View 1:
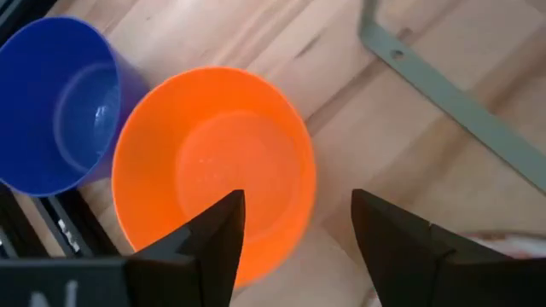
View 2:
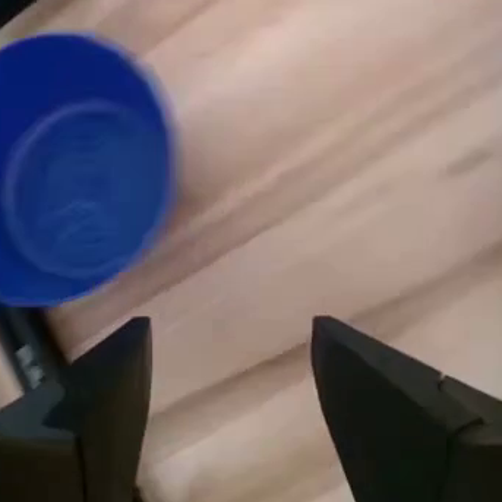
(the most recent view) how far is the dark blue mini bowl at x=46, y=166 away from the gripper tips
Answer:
Approx. 17.4 centimetres.
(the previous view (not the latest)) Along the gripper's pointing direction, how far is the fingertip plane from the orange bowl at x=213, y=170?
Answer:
Approx. 7.4 centimetres.
